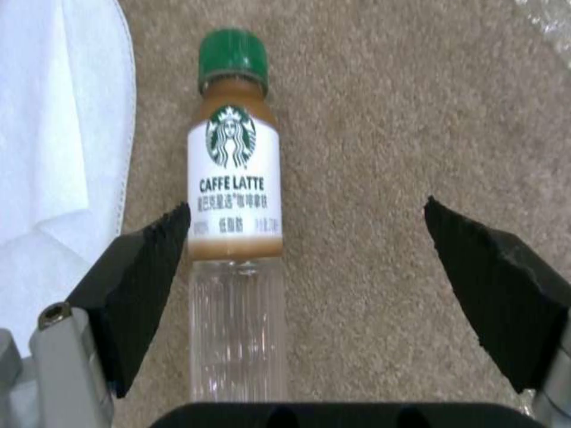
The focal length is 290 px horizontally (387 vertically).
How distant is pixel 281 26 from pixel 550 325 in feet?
0.61

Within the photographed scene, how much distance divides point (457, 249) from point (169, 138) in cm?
17.4

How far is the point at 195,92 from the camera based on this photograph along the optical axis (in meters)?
0.20

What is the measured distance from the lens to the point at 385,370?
18.3cm

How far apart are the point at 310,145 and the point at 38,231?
0.18 m

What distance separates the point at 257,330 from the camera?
0.15 m

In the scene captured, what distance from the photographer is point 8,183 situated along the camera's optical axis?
0.597 ft

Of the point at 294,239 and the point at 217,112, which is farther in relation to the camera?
the point at 294,239

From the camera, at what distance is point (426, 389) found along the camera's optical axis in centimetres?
18.2

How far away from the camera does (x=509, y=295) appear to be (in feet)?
0.27

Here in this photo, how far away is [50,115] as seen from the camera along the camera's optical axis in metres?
0.18

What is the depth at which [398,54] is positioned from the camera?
19.5 centimetres

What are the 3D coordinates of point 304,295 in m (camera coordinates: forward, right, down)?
(0.187, 0.011, 0.039)

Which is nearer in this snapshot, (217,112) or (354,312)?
(217,112)

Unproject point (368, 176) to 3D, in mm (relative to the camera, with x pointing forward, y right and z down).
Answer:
(191, 54, -19)

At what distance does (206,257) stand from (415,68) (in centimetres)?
16.3

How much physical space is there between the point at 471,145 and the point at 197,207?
175 millimetres

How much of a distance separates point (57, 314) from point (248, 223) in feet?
0.27

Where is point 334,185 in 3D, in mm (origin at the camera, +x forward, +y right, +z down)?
(191, 31, -15)

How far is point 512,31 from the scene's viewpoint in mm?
193
